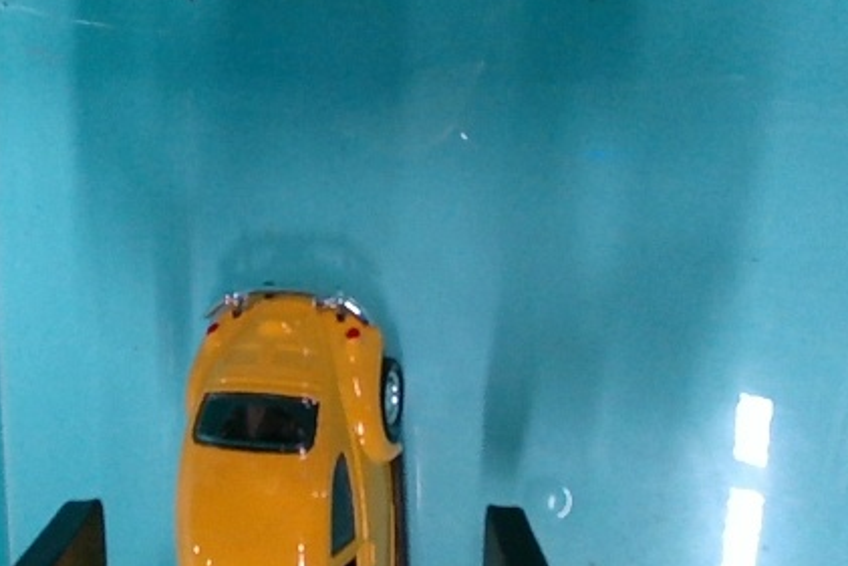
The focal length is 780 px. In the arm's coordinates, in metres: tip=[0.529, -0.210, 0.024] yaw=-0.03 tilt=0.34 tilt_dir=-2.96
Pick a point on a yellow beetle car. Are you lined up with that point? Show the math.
Yellow beetle car: at (291, 520)
Going straight down, the gripper lands at: (299, 534)
Offset right in the picture ≈ 0.003 m
Offset up in the picture ≈ 0.011 m
Picture right, in the arm's axes = (cos(yaw), sin(yaw)) = (cos(-0.03), sin(-0.03)) = (1.000, -0.030)
Picture up, in the arm's axes = (-sin(yaw), cos(yaw)) = (0.030, 1.000)
Move = offset right × picture right + offset up × picture up = 0.003 × (1.000, -0.030) + 0.011 × (0.030, 1.000) = (0.003, 0.011) m
New position = tip + move = (0.529, -0.210) + (0.003, 0.011) = (0.532, -0.199) m
Distance to move = √(0.003² + 0.011²) = 0.011 m
Lined up (within 0.02 m)? 0.011 < 0.02, so yes
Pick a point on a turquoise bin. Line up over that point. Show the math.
Turquoise bin: at (669, 270)
Going straight down, the gripper lands at: (299, 534)
Offset right in the picture ≈ 0.070 m
Offset up in the picture ≈ 0.056 m
Picture right, in the arm's axes = (cos(yaw), sin(yaw)) = (cos(-0.03), sin(-0.03)) = (1.000, -0.030)
Picture up, in the arm's axes = (-sin(yaw), cos(yaw)) = (0.030, 1.000)
Move = offset right × picture right + offset up × picture up = 0.070 × (1.000, -0.030) + 0.056 × (0.030, 1.000) = (0.072, 0.054) m
New position = tip + move = (0.529, -0.210) + (0.072, 0.054) = (0.601, -0.156) m
Distance to move = √(0.072² + 0.054²) = 0.090 m
Lined up to begin with (within 0.02 m)? 0.090 ≥ 0.02, so no
